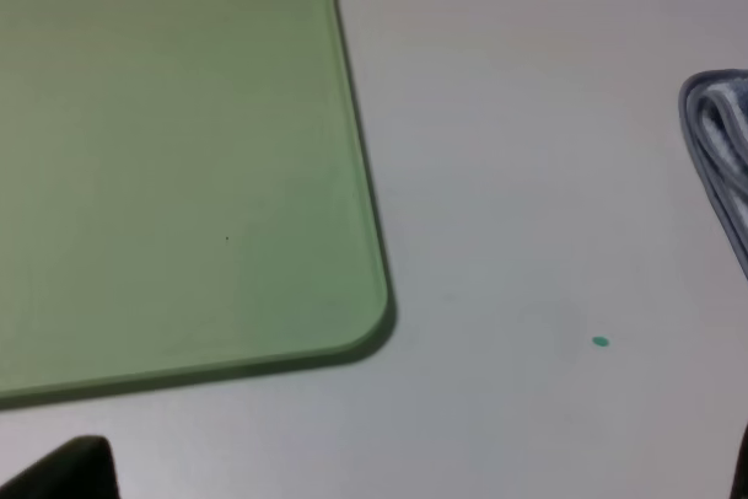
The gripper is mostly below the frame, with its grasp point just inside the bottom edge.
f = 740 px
To line the gripper up with the towel at <747, 161>, it needs to move 19.4 cm right.
The approach depth from the fingertips to the towel at <747, 161> is about 31.4 cm.
